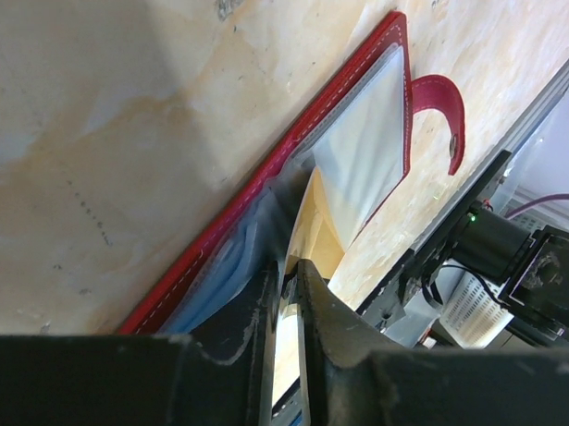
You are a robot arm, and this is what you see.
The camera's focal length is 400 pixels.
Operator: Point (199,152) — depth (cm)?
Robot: about 10.0 cm
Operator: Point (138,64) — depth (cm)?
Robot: about 7.6 cm
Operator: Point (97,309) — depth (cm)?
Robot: about 10.2 cm
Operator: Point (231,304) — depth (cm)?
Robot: about 10.0 cm
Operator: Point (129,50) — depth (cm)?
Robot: about 7.3 cm
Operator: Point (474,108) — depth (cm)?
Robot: about 26.7 cm
